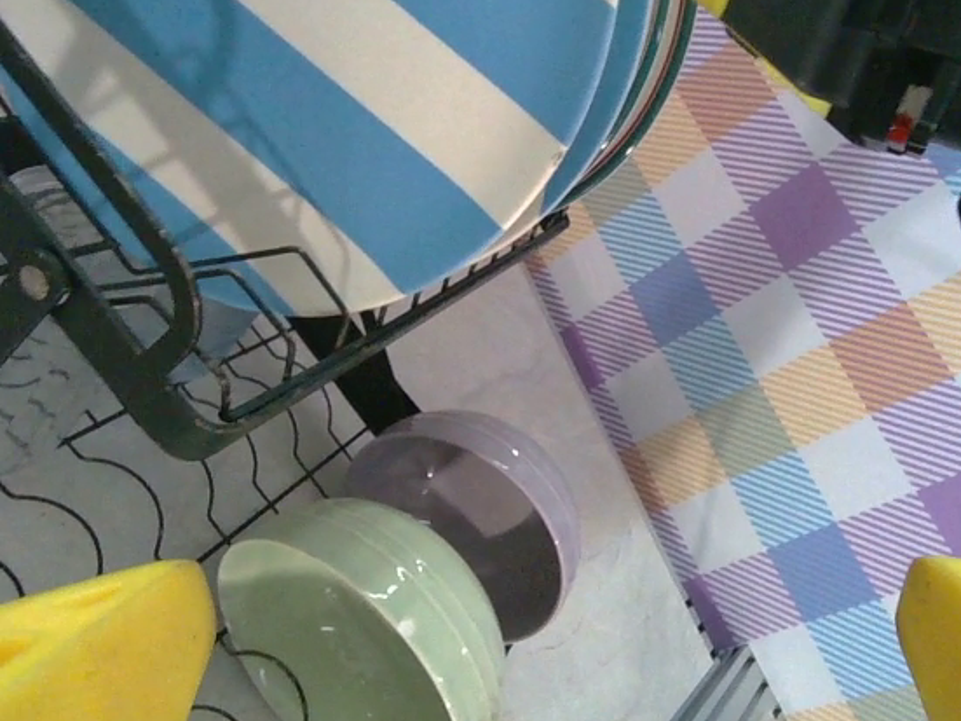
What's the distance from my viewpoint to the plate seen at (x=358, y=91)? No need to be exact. 198 millimetres
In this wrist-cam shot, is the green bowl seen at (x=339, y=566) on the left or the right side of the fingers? left
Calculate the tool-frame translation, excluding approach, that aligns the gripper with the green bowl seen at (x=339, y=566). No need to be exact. left by 87 millimetres, down by 137 millimetres
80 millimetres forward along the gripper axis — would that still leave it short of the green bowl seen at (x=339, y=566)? yep
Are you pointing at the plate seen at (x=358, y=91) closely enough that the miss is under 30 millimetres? nope
